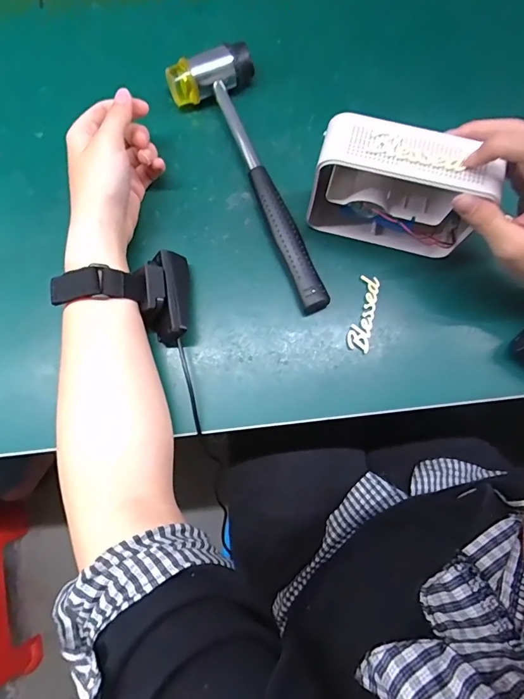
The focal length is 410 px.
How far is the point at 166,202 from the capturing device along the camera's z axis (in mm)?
370

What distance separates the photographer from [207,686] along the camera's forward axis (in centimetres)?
16.2

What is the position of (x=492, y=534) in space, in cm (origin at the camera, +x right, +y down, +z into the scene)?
(10.4, 8.3, 18.3)

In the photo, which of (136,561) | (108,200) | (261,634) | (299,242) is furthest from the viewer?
(299,242)

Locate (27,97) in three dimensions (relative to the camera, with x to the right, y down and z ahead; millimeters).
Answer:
(-225, -241, 389)

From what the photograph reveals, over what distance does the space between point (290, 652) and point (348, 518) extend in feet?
0.724

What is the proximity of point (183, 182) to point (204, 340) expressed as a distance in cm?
15.1

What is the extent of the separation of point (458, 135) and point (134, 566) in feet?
1.102

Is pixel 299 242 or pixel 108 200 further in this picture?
pixel 299 242

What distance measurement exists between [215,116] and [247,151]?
64 mm

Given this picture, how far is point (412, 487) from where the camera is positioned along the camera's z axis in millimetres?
418

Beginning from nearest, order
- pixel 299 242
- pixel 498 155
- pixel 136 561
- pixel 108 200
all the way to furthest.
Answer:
pixel 136 561 → pixel 498 155 → pixel 108 200 → pixel 299 242

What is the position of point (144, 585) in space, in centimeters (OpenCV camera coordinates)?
(-6.1, 12.3, 21.2)

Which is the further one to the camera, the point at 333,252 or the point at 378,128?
the point at 333,252

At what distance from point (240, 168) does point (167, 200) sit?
7.4 cm

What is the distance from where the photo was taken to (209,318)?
35.1 cm

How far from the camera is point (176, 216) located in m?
0.368

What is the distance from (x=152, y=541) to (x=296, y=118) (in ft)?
1.258

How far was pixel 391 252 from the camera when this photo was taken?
14.37 inches

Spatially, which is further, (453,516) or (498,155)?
(453,516)

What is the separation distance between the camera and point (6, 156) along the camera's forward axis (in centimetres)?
38.2

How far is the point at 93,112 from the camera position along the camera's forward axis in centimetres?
33.0

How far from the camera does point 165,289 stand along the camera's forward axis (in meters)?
0.316
